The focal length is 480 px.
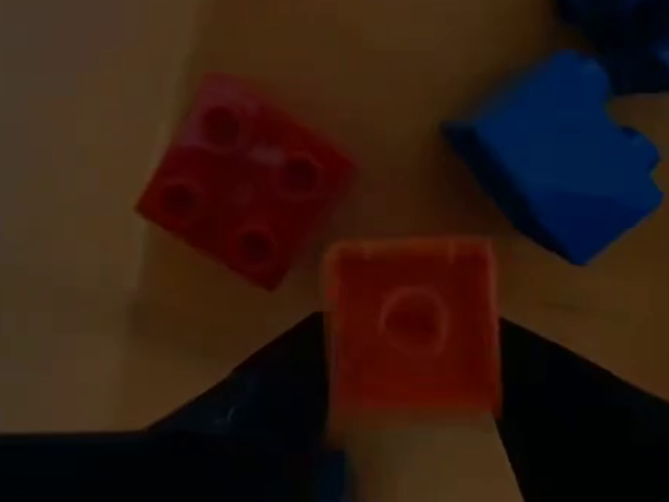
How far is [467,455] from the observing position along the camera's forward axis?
0.13m

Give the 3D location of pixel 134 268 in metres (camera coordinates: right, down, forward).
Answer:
(-0.048, 0.004, 0.121)

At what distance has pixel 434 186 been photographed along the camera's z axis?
11.2 cm

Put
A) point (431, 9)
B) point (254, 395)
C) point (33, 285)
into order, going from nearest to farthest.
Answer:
point (254, 395), point (431, 9), point (33, 285)

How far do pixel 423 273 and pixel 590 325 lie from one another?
0.216ft

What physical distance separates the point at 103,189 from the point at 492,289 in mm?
91

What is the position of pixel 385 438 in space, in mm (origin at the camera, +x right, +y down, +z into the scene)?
(14, 50, 129)

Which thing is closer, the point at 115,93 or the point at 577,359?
the point at 577,359

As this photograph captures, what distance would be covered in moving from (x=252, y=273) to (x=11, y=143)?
67 millimetres

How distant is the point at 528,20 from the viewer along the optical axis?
10.2cm

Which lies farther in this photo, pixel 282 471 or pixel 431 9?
pixel 431 9

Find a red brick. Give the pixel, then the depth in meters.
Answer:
(243,179), 0.096 meters

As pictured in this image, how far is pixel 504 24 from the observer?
4.04 inches

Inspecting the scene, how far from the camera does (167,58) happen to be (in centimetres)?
10.8

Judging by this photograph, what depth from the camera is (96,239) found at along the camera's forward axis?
4.69 inches

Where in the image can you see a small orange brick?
(410, 323)

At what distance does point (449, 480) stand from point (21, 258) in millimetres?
124

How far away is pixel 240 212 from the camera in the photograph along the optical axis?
0.10 meters

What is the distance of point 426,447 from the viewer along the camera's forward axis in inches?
5.08
